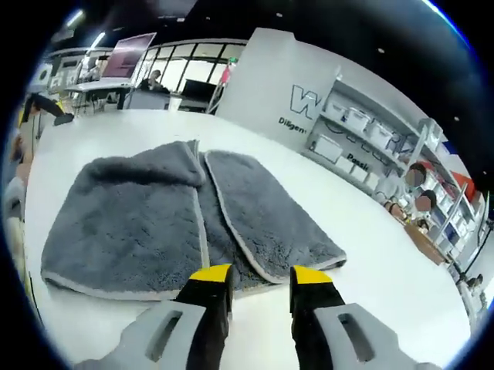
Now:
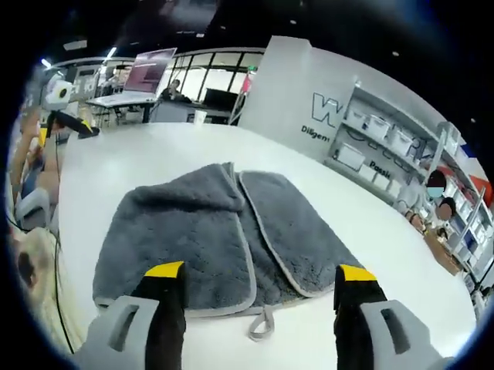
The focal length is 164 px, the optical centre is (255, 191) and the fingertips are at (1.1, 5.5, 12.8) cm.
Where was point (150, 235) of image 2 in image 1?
[102, 208]
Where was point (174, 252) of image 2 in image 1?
[124, 227]
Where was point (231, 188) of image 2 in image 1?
[192, 163]
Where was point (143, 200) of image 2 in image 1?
[100, 173]
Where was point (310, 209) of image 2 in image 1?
[280, 189]
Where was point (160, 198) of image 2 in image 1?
[115, 170]
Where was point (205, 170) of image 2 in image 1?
[167, 146]
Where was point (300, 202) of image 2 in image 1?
[270, 182]
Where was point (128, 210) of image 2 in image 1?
[84, 183]
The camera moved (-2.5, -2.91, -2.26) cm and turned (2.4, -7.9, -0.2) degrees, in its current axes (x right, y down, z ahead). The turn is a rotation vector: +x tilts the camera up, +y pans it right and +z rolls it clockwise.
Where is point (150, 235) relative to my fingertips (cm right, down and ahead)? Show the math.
Match in image 1: (102, 208)
Lens distortion: too large to triangulate
Depth by eye ~ 16.0 cm
Right of the camera ~ -12.3 cm
Down from the camera ~ 5.2 cm
Offset = (right, down, depth) - fingertips = (-12.3, 5.2, 16.0) - (1.1, 5.5, 12.8) = (-13.4, -0.3, 3.2) cm
If I closed now, would that point be between the fingertips? no
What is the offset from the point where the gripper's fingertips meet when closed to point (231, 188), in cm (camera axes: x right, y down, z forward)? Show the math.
Match in image 1: (192, 163)
Lens distortion: too large to triangulate
Depth by eye ~ 28.0 cm
Right of the camera = (x - centre x) * depth / focal length = (231 - 255) * 28.0 / 164 = -4.1 cm
Down from the camera = (y - centre y) * depth / focal length = (188 - 191) * 28.0 / 164 = -0.5 cm
Offset = (right, down, depth) - fingertips = (-4.1, -0.5, 28.0) - (1.1, 5.5, 12.8) = (-5.2, -6.0, 15.2) cm
If I closed now, would that point be between the fingertips? no
